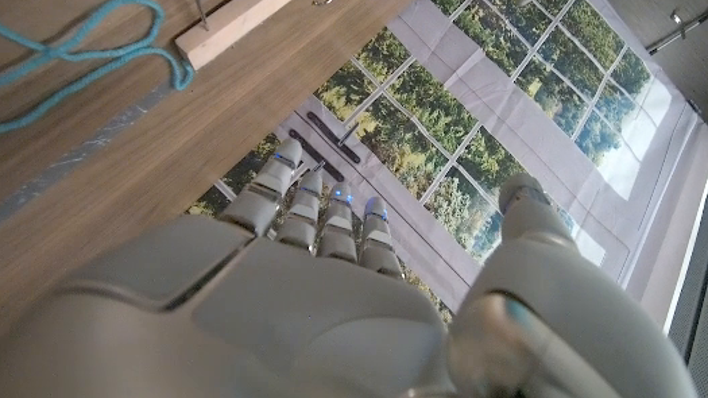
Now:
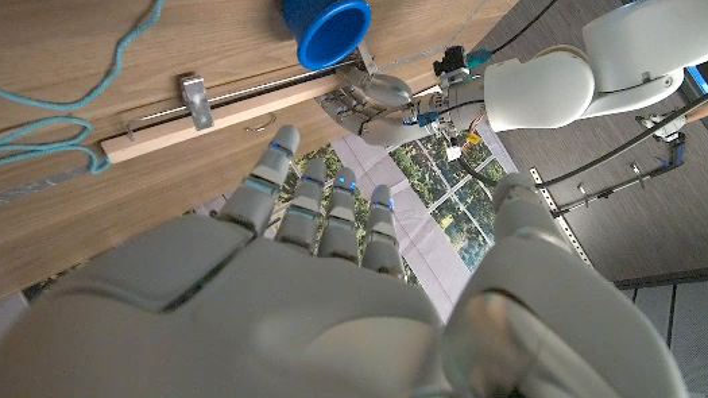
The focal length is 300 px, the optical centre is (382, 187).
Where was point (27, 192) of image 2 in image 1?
[124, 125]
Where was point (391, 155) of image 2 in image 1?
[456, 24]
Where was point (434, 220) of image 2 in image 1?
[520, 89]
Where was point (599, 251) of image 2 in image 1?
[698, 91]
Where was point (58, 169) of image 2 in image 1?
[144, 88]
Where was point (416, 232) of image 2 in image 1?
[502, 107]
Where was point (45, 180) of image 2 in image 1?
[135, 105]
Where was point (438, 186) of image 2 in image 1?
[517, 48]
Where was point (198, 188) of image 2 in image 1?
[274, 103]
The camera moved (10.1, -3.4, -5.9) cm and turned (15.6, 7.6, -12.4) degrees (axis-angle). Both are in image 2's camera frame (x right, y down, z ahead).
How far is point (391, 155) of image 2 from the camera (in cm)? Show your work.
Match in image 1: (456, 24)
Lens distortion: small, but non-square pixels can throw off triangulation
Depth by eye ≈ 86.2 cm
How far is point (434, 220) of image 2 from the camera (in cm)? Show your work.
Match in image 1: (520, 89)
Lens distortion: small, but non-square pixels can throw off triangulation
Depth by eye ≈ 84.2 cm
